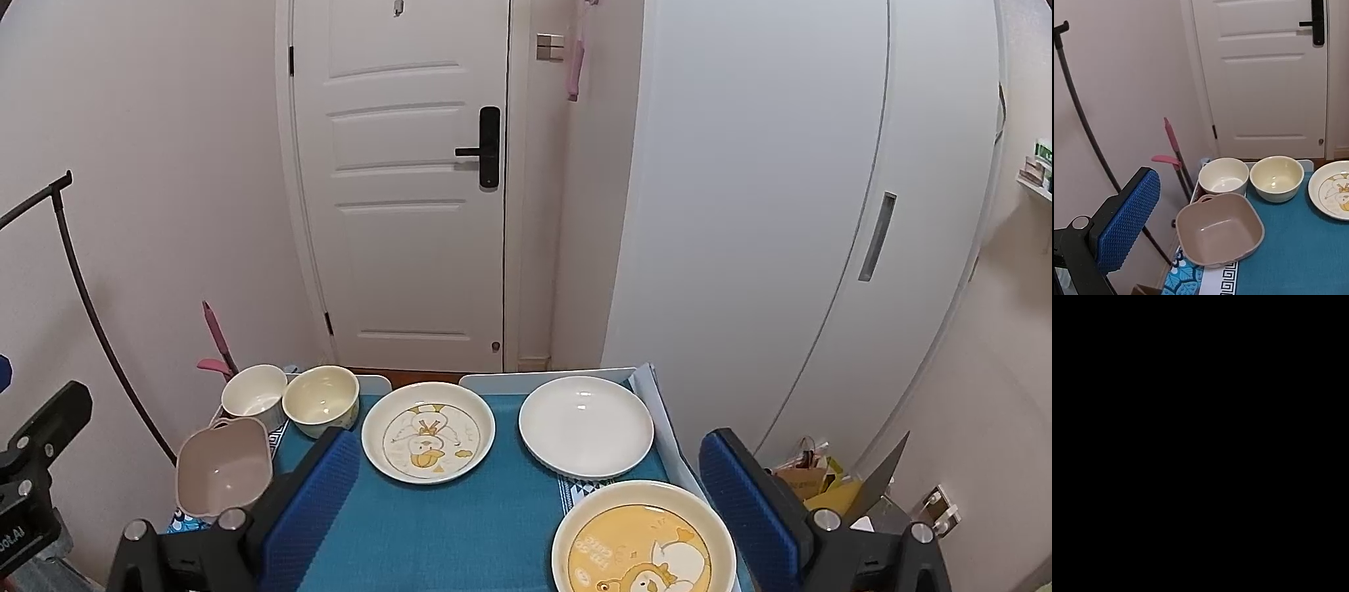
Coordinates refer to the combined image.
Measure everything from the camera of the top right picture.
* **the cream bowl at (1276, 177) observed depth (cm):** 58.4
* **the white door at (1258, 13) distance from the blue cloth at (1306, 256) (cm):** 123.5
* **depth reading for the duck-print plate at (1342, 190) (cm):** 49.5
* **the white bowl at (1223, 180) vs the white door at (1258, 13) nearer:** white bowl
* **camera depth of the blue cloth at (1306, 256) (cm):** 41.8
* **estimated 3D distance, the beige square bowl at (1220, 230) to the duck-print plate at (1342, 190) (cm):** 29.4
